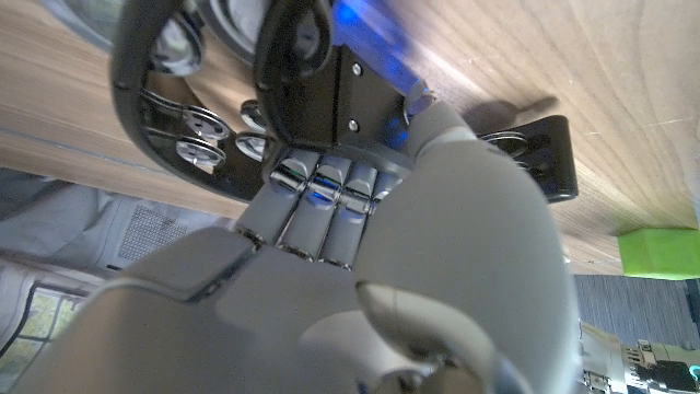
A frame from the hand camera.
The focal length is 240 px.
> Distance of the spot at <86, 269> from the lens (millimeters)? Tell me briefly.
The spot at <86, 269> appears at a camera distance of 479 mm.
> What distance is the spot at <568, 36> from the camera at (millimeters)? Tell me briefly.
The spot at <568, 36> is at a depth of 115 mm.
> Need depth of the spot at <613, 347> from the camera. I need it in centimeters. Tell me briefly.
In camera coordinates, the spot at <613, 347> has a depth of 30.4 cm.
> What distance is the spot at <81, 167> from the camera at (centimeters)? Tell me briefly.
Seen from the camera, the spot at <81, 167> lies at a depth of 39.4 cm.
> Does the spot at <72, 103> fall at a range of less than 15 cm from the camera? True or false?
false
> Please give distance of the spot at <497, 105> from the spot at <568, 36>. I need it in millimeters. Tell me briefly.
From the spot at <497, 105> to the spot at <568, 36> it is 47 mm.
